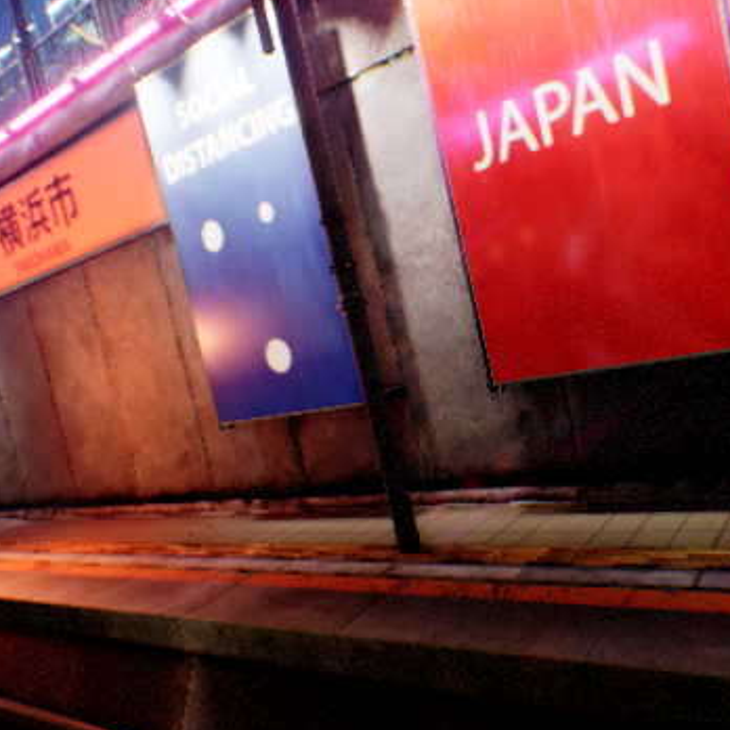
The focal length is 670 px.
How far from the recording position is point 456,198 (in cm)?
614

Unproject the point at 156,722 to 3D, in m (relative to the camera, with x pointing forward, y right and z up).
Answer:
(6.64, -1.82, -3.25)

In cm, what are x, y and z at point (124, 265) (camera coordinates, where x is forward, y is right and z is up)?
(1111, -354, 154)

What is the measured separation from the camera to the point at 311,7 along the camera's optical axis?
7.68m

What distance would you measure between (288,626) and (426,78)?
485cm

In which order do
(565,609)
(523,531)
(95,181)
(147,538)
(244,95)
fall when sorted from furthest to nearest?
1. (95,181)
2. (147,538)
3. (244,95)
4. (523,531)
5. (565,609)

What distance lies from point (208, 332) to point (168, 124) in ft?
8.38

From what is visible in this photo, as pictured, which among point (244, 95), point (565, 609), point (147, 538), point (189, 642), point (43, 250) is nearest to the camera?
point (565, 609)

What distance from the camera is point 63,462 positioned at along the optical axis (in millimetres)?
13610

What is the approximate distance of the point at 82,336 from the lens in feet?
40.4

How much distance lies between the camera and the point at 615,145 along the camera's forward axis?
5.05 metres

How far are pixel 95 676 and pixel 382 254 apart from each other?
5299mm

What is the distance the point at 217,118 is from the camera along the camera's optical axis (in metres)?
8.09

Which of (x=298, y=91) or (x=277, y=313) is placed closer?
(x=298, y=91)

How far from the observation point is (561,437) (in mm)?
6617

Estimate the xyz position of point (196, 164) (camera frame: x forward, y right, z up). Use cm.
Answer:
(848, -192, 240)

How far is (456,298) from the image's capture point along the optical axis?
7.15 metres

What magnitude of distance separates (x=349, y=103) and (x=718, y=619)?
250 inches

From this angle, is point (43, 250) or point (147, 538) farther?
point (43, 250)

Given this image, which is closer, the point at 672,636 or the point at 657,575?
the point at 672,636

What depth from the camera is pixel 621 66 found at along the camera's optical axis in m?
4.91

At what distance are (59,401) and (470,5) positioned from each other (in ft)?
34.4

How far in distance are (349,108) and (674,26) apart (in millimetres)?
3896
